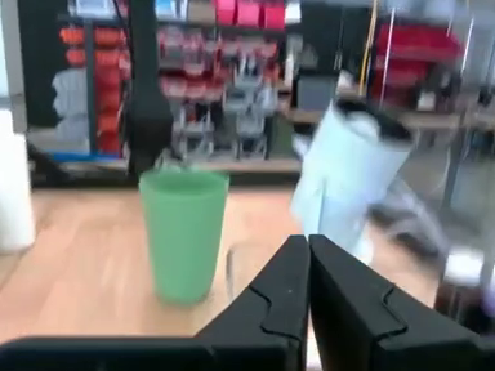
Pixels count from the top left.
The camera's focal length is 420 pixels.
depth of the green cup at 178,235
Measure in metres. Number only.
0.387
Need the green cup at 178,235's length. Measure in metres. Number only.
0.136
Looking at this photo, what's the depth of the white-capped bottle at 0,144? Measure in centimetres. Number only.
46.0
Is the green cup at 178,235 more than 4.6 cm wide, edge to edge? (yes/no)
Yes
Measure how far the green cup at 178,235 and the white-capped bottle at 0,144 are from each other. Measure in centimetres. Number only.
24.2
